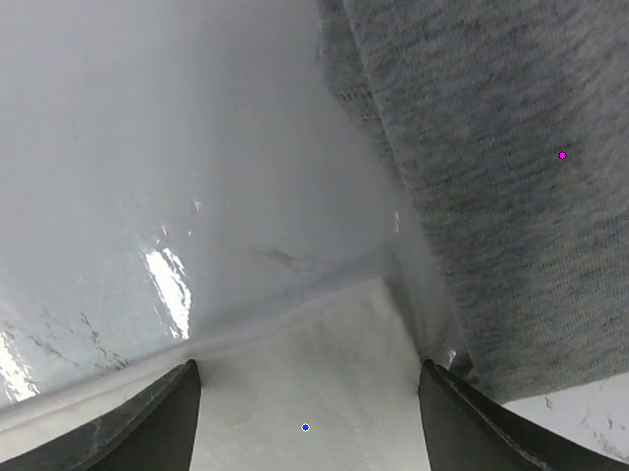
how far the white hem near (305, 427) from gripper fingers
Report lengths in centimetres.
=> roughly 2.1 centimeters
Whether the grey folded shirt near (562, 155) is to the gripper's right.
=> yes
